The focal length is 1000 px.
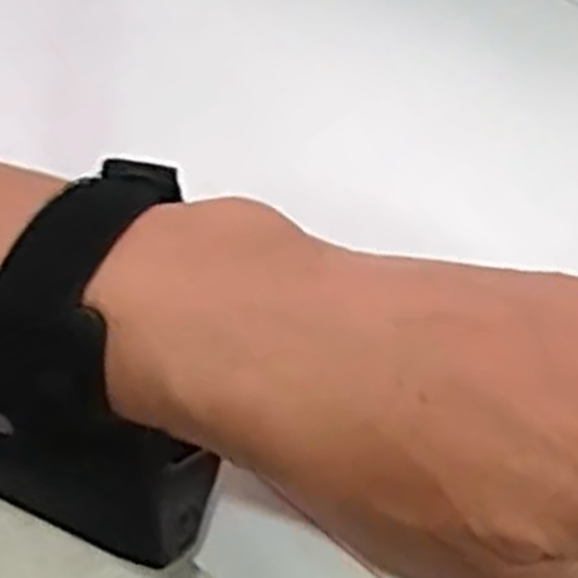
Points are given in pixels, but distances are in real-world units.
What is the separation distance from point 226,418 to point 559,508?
78 mm

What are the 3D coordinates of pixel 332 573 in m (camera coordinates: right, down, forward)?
(0.013, 0.077, 0.288)

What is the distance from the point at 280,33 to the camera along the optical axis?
0.416m

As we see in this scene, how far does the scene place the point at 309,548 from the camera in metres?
0.292

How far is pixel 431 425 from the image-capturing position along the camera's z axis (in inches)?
9.05

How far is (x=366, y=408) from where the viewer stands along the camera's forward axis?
232 millimetres

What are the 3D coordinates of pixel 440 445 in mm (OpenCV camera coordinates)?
(35, 35, 230)

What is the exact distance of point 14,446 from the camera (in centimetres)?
29.0

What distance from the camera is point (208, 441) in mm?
241

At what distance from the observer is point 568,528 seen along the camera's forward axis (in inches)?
9.04

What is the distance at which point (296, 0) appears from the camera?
16.29 inches

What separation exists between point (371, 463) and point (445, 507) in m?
0.019

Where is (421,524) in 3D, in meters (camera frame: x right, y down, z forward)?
(0.031, 0.053, 0.236)

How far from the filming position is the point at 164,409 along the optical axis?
0.240 m
